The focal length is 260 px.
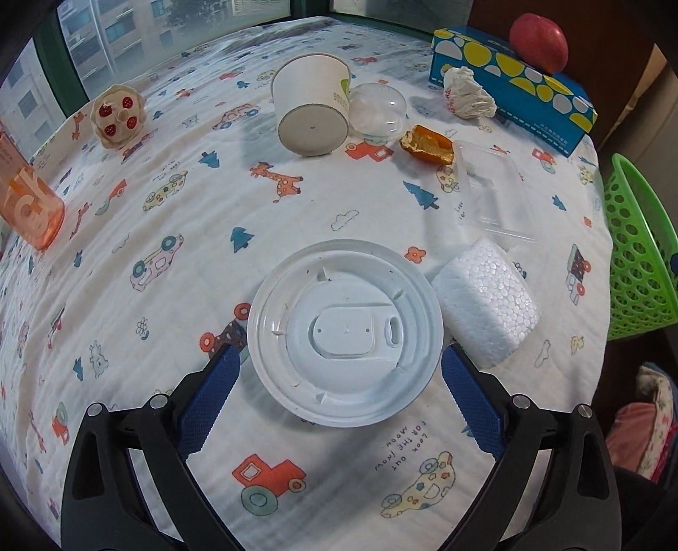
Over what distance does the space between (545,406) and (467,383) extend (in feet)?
0.318

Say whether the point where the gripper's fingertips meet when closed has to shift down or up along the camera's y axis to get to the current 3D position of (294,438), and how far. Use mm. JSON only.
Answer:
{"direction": "down", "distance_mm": 50}

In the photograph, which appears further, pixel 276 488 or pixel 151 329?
pixel 151 329

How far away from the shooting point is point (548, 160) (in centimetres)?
21.0

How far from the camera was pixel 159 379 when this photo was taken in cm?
12.2

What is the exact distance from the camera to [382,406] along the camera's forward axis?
116 mm

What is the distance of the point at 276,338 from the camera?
0.424 ft

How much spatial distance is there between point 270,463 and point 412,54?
55.9 cm

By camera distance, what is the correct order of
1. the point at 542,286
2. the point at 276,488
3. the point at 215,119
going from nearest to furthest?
the point at 276,488 → the point at 542,286 → the point at 215,119

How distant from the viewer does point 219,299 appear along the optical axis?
5.71 inches

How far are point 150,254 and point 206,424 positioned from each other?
14.1 centimetres

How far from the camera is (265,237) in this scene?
0.164 meters

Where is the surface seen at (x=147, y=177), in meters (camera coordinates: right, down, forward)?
(-0.189, -0.094, 0.190)

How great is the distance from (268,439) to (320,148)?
202 mm

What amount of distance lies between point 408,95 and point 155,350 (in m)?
0.346

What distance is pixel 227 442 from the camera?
11.1cm

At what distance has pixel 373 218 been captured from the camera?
0.562ft

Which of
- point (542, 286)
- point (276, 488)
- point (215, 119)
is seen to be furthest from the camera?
point (215, 119)

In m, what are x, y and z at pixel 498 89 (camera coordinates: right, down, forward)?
(0.194, -0.227, 0.216)

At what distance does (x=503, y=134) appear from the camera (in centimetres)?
22.6

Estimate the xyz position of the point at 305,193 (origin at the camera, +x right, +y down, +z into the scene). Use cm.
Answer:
(-2.6, -5.7, 17.9)

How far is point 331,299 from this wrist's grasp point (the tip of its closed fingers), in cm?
2.3

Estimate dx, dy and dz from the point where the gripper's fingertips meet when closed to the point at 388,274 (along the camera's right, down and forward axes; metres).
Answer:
(0.025, -0.034, 0.003)

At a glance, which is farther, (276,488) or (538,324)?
(538,324)

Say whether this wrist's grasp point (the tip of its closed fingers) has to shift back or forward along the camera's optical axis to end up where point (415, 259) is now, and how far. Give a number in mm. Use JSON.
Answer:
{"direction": "forward", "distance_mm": 29}

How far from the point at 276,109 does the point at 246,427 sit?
218 mm

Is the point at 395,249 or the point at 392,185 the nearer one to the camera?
the point at 395,249
